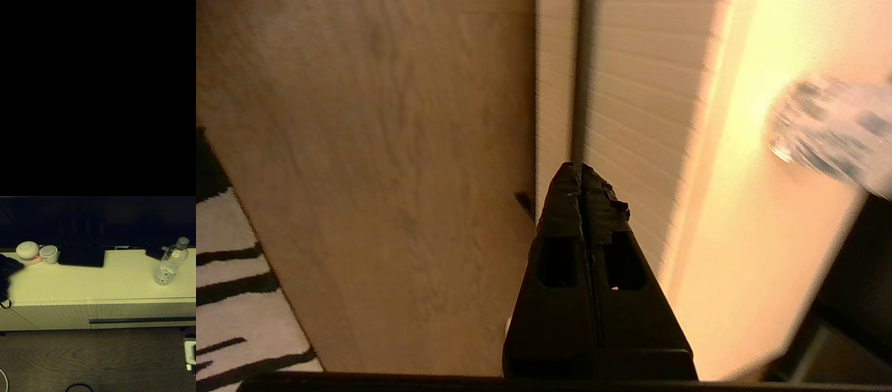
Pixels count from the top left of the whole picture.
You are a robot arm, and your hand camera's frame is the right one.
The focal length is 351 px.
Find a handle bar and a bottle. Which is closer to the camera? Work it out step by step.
Handle bar: at (580, 82), depth ≈ 38.7 cm
Bottle: at (832, 137), depth ≈ 24.7 cm
Comparison: 24.7 < 38.7
Answer: bottle
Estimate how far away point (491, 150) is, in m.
0.67
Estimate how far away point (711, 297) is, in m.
0.36
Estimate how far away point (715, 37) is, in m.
0.23
